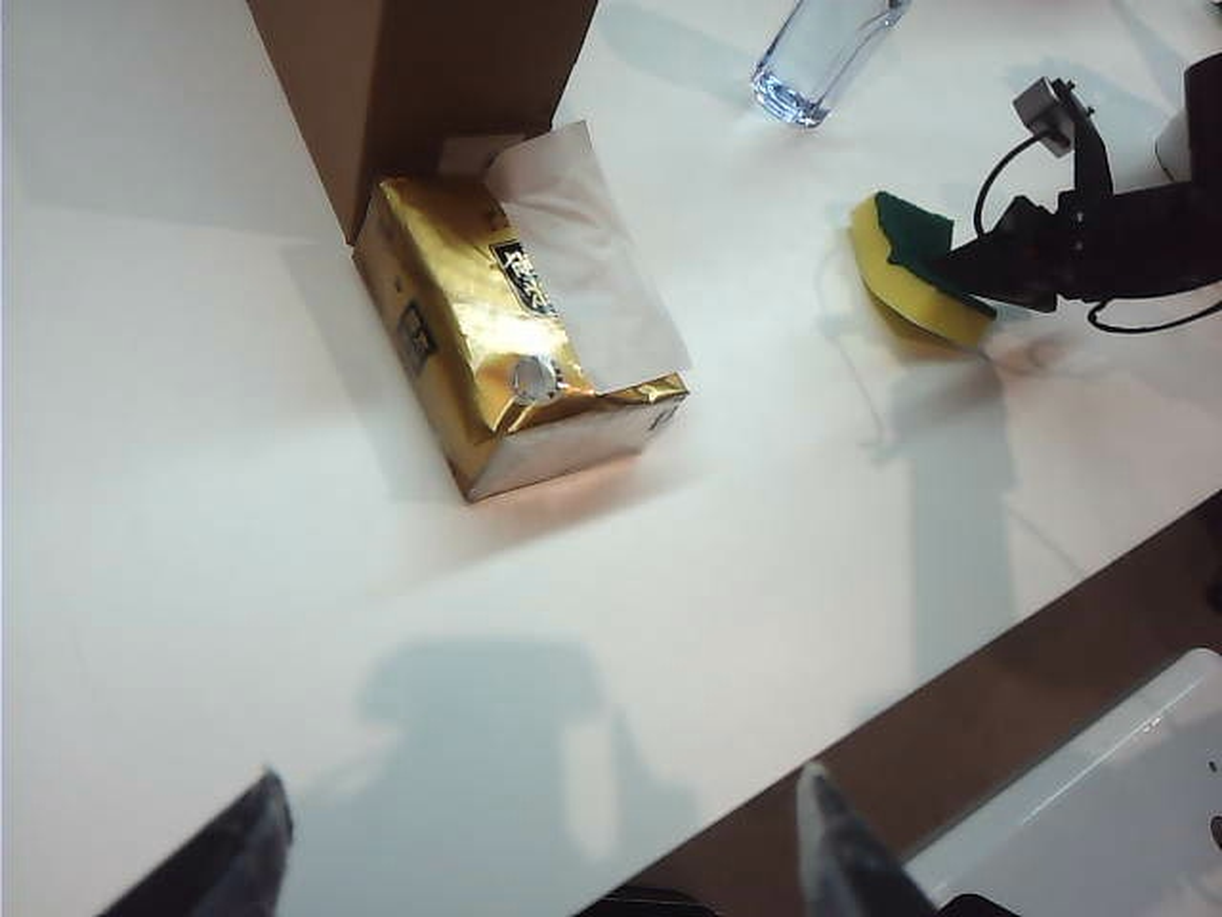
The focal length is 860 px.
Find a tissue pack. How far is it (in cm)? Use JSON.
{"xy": [520, 419], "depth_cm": 34.4}
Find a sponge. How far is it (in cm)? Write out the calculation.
Location: (902, 237)
Edge pixels: (880, 194), (951, 340)
Size in pixels = √((951 - 880)² + (340 - 194)²) = 162 px
Actual size ≈ 10.6 cm
Depth = focal length · actual size / size in pixels = 860 · 10.6 / 162 = 56.3 cm
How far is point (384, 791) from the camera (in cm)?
31.7
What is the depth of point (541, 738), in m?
0.348
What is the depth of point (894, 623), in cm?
44.7
